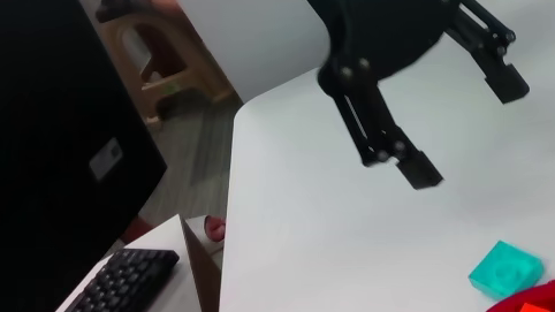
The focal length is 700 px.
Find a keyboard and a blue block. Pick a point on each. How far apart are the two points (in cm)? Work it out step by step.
Keyboard: pixel (132, 276), depth ~ 88.7 cm
Blue block: pixel (509, 269), depth ~ 40.4 cm
Difference across the image ~ 41.1 cm
Depth difference = 88.7 - 40.4 = 48.3 cm
Straight-line distance = sqrt(difference across the image**2 + depth difference**2) = sqrt(41.1**2 + 48.3**2) = 63.4 cm
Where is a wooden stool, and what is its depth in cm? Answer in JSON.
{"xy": [199, 74], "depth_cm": 257.6}
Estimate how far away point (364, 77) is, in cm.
35.0
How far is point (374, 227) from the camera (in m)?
0.50
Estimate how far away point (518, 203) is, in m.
0.46
